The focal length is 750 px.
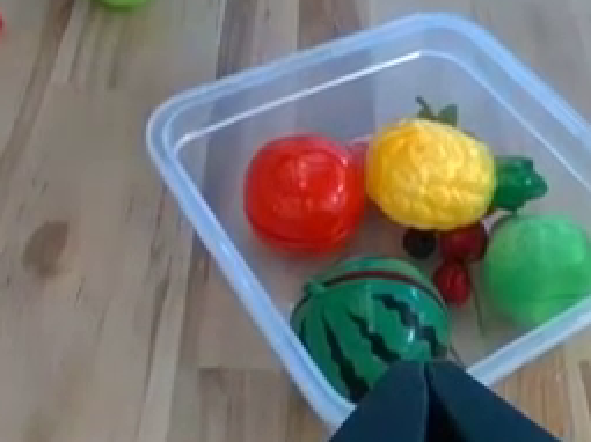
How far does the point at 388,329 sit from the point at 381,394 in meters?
0.183

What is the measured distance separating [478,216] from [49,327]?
0.200 m

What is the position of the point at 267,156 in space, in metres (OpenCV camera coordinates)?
(-0.012, -0.029, 0.350)

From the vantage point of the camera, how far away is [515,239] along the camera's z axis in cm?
33.2

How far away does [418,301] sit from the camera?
0.917ft

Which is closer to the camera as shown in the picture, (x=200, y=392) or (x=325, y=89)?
(x=200, y=392)

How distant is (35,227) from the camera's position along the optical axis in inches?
14.85

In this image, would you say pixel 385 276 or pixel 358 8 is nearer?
pixel 385 276

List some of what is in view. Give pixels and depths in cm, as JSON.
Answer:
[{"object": "striped melon ball", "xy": [374, 329], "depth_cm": 27.0}, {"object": "red fruit", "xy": [304, 190], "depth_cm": 34.0}]

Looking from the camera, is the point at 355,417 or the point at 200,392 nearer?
the point at 355,417

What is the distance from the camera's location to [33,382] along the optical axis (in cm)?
32.4

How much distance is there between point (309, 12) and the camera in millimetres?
505

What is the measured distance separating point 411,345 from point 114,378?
0.135 metres

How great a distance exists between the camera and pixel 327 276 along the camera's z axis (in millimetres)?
298

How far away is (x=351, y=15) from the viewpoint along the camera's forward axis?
506 mm

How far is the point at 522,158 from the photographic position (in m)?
0.363

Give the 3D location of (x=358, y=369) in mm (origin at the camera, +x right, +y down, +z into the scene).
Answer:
(23, 53, 266)

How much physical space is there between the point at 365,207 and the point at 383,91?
7.8cm
